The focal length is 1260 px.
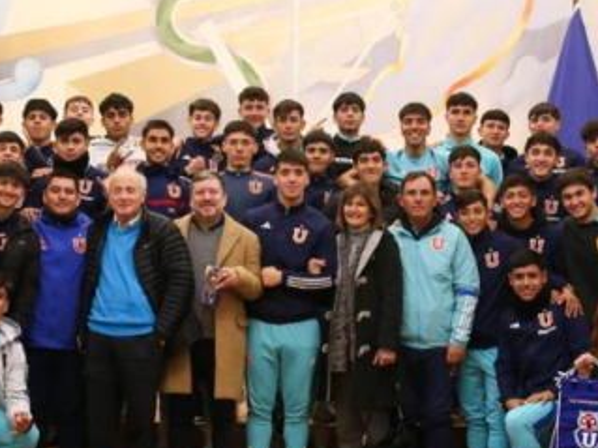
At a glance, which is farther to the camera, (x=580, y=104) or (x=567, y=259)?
(x=580, y=104)

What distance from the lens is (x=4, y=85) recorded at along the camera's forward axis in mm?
8830

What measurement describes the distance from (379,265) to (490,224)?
0.65 m

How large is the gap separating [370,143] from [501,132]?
115 cm

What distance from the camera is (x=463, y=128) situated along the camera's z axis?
6.89 meters

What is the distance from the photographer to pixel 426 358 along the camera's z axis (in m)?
5.69

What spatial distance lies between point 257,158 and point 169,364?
1.55 meters

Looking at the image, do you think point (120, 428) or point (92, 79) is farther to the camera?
point (92, 79)

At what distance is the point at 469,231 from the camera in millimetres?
5851

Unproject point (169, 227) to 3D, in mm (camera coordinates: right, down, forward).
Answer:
(-570, 16, 5528)

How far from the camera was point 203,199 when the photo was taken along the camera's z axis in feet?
18.4

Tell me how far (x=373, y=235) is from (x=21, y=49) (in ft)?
13.5

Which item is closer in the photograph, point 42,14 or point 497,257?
point 497,257

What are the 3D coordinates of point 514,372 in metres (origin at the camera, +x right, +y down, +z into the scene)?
(0.94, 0.65, 5.58)

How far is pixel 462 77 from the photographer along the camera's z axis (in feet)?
29.1

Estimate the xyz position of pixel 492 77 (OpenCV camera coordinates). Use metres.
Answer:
(1.33, -1.02, 8.86)

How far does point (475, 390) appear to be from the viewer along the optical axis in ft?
19.0

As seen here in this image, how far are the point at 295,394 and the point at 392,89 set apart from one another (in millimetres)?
3761

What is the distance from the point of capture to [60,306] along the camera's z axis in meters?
5.52

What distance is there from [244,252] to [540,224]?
1391mm

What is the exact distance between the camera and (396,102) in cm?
890
